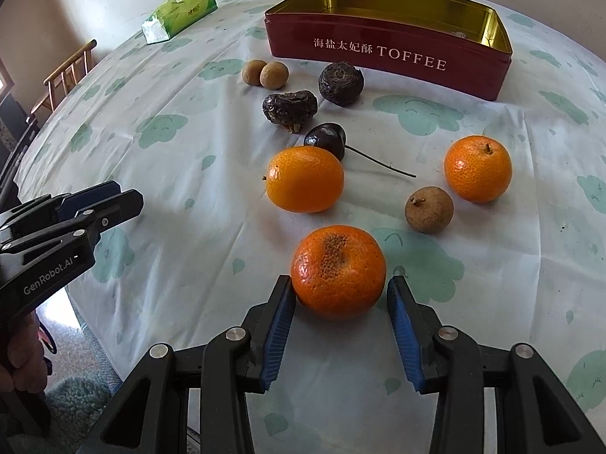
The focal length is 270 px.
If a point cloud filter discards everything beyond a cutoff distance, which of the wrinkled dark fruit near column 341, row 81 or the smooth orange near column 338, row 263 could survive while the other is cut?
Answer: the smooth orange
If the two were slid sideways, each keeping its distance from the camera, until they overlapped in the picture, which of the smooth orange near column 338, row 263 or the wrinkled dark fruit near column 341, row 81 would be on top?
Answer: the smooth orange
